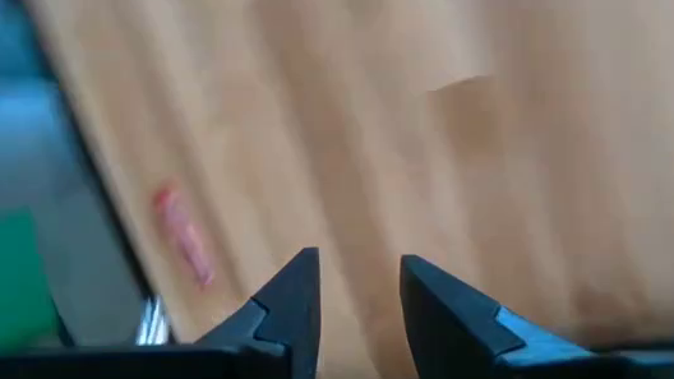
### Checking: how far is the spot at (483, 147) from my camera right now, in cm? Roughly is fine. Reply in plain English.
That's 26 cm.

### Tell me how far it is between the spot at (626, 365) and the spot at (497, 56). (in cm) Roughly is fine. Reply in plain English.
Roughly 24 cm.

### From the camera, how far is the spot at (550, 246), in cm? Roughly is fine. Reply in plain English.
I'd estimate 27 cm.

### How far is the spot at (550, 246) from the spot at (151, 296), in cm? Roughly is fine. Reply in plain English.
That's roughly 34 cm.

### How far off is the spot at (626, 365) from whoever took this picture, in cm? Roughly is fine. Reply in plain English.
Its depth is about 4 cm.

